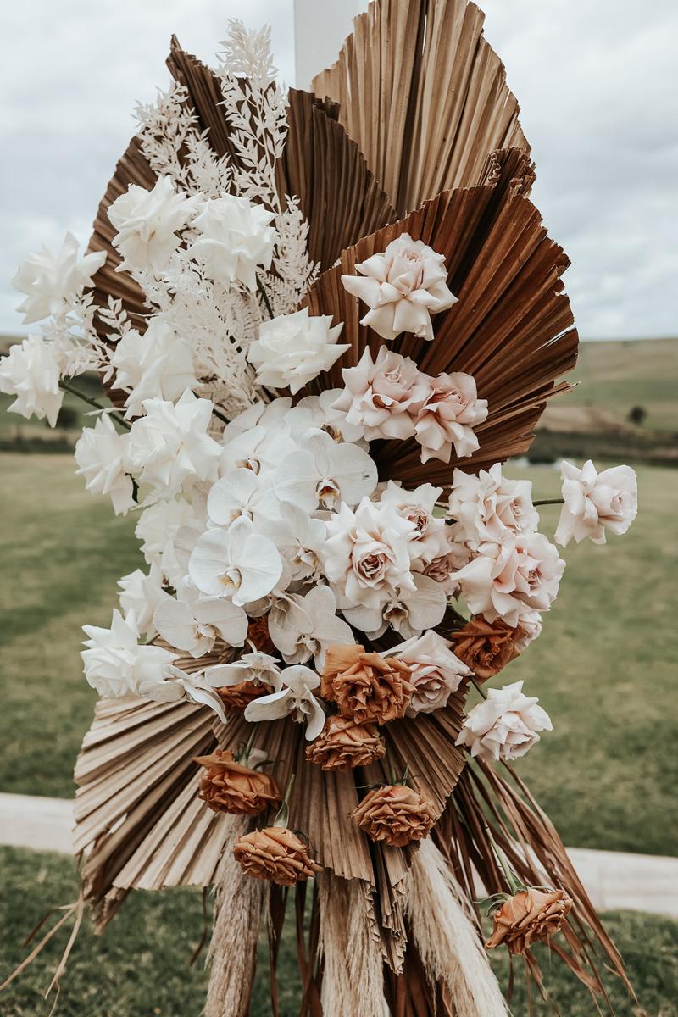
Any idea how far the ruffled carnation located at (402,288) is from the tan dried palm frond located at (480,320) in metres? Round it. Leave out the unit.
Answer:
0.10
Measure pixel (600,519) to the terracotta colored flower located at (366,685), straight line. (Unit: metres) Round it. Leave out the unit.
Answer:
0.27
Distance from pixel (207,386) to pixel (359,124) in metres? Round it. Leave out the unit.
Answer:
0.32
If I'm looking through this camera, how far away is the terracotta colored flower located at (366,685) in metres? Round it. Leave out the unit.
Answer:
1.08
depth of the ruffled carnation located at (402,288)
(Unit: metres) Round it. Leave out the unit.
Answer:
1.08
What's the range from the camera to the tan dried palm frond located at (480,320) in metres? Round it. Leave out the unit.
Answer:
1.15
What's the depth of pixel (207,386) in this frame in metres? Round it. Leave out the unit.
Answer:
1.27
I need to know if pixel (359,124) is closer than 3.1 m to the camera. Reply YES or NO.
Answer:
YES
